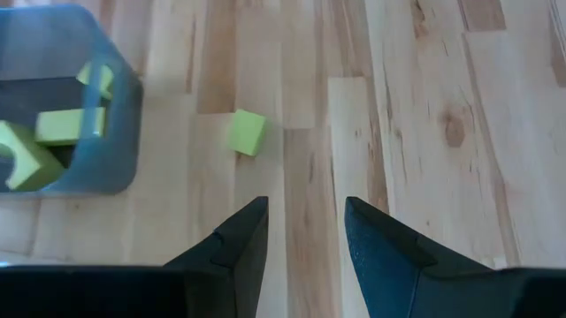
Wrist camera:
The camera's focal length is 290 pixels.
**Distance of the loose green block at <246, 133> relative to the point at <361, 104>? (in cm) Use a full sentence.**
distance from the point at <361, 104> to the loose green block at <246, 133> is roughly 11.1 cm

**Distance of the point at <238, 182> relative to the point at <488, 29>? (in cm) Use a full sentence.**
distance from the point at <488, 29> to the point at <238, 182> is roughly 28.6 cm

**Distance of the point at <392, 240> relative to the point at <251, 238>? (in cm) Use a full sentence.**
distance from the point at <251, 238> to the point at <392, 240> is roughly 3.5 cm

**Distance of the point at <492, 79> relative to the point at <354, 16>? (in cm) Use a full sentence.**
distance from the point at <354, 16> to the point at <492, 79> is roughly 14.6 cm

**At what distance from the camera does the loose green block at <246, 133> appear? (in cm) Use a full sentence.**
The camera's distance to the loose green block at <246, 133> comes out to 24.9 cm.

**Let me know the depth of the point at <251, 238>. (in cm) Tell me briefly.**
The depth of the point at <251, 238> is 7.2 cm.

